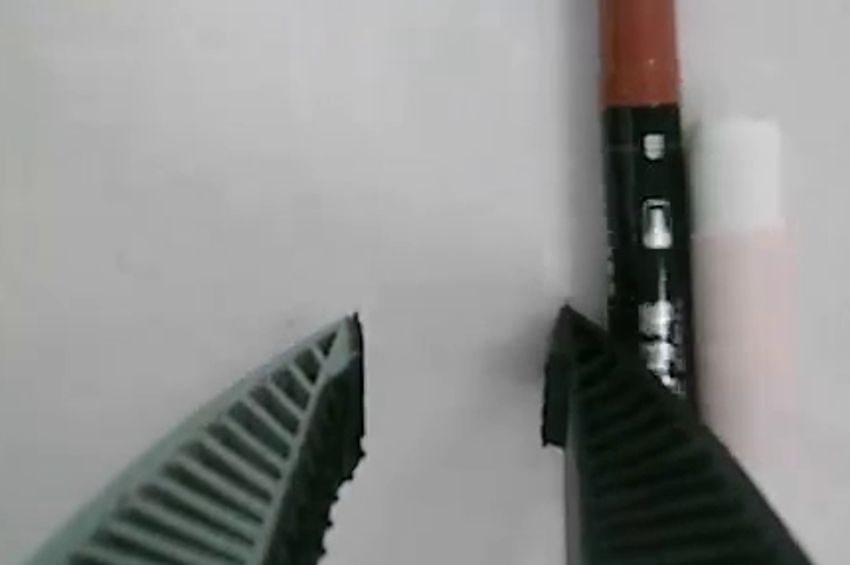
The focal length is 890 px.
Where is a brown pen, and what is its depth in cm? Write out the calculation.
Position in the image: (641, 10)
Edge pixels: (603, 154), (682, 151)
Apparent span = √((682 - 603)² + (154 - 151)²) = 79 px
Actual span ≈ 1.2 cm
Distance from the camera = focal length × actual span / apparent span = 890 × 1.2 / 79 = 13.5 cm
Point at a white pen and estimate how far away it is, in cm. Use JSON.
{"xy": [744, 245], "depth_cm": 13.6}
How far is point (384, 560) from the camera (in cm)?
15.6
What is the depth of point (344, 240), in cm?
15.2
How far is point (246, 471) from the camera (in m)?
0.100
